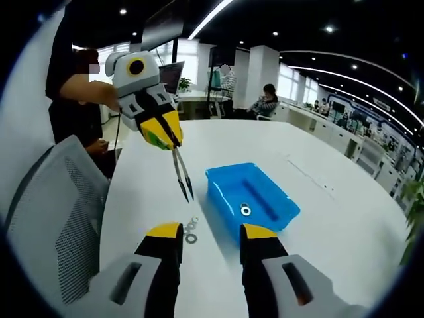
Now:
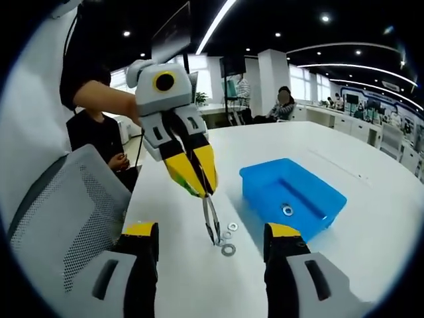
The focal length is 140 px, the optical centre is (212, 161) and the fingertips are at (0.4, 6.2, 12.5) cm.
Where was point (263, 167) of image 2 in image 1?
[229, 170]
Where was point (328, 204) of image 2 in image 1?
[283, 210]
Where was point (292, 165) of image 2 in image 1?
[256, 170]
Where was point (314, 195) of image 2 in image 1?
[272, 200]
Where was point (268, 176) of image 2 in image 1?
[233, 177]
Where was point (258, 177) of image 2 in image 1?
[224, 177]
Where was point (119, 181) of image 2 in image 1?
[99, 171]
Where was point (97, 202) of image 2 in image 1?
[80, 191]
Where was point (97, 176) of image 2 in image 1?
[80, 167]
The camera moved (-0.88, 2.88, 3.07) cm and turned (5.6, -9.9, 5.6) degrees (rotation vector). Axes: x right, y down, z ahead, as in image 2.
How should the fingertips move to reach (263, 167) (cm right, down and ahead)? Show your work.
Match in image 1: (229, 170)
Lens distortion: too large to triangulate
Depth ≈ 25.8 cm
Right of the camera ≈ 9.7 cm
Down from the camera ≈ 1.2 cm
Offset = (right, down, depth) − fingertips = (9.7, 1.2, 25.8) − (0.4, 6.2, 12.5) = (9.3, -5.0, 13.3) cm
Between the fingers? no
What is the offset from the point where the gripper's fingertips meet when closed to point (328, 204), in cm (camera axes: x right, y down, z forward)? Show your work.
Match in image 1: (283, 210)
Lens distortion: too large to triangulate
Depth ≈ 16.5 cm
Right of the camera ≈ 19.1 cm
Down from the camera ≈ 7.0 cm
Offset = (right, down, depth) − fingertips = (19.1, 7.0, 16.5) − (0.4, 6.2, 12.5) = (18.7, 0.8, 4.0) cm
Between the fingers? no
